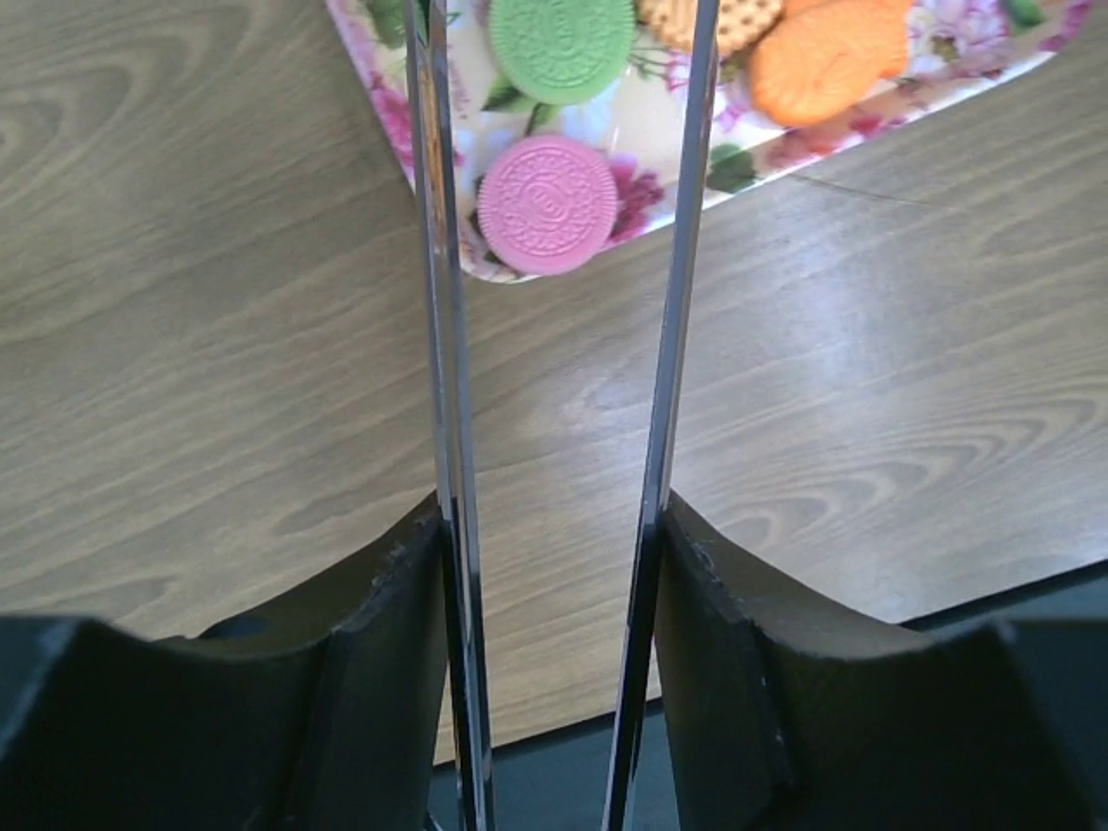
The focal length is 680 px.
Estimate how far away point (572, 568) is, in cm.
27.9
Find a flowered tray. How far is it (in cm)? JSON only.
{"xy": [972, 44], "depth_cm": 21.5}
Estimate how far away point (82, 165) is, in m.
0.226
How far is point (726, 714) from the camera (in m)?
0.080
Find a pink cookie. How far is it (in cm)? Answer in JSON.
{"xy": [547, 199], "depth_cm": 21.5}
